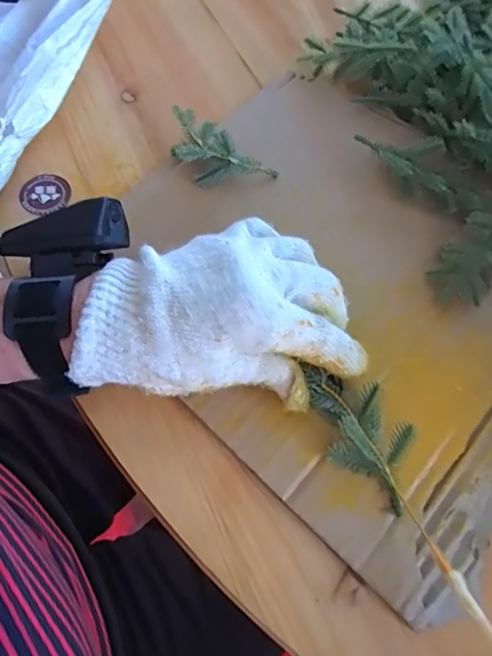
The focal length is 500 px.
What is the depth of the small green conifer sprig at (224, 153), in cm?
33.7
